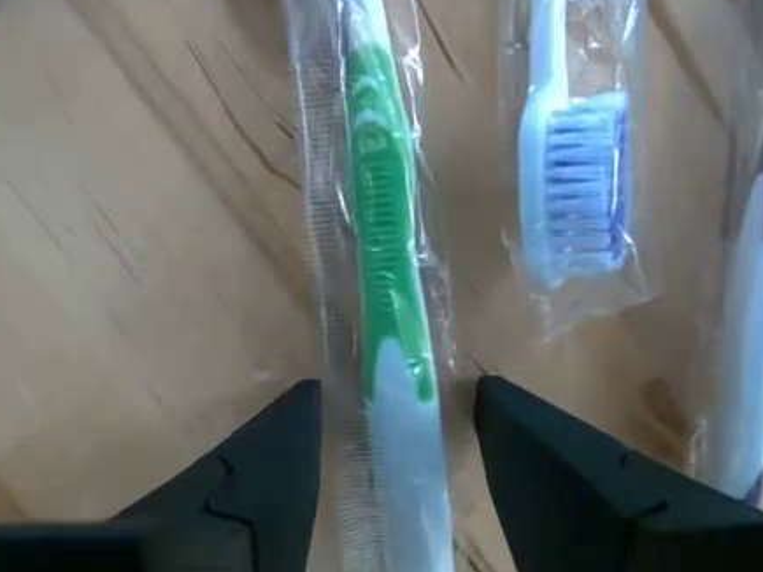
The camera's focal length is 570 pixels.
Q: What do the fingertips have to move, sideways, up/down and forward/back, to reach the green-and-white toothbrush at x=383, y=337 (cm)? No need to be exact. Answer in JSON. Use signs: + is right and up and forward.
A: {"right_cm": -1, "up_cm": 2, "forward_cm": -1}
